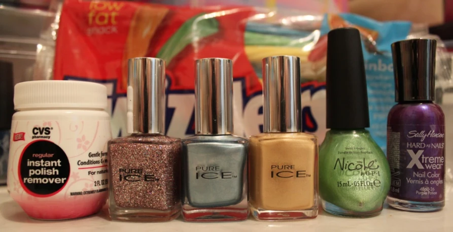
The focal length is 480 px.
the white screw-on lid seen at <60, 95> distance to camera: 0.221 m.
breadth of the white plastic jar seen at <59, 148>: 0.044 m.
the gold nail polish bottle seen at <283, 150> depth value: 0.223 m.
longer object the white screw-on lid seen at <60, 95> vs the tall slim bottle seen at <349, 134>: The tall slim bottle.
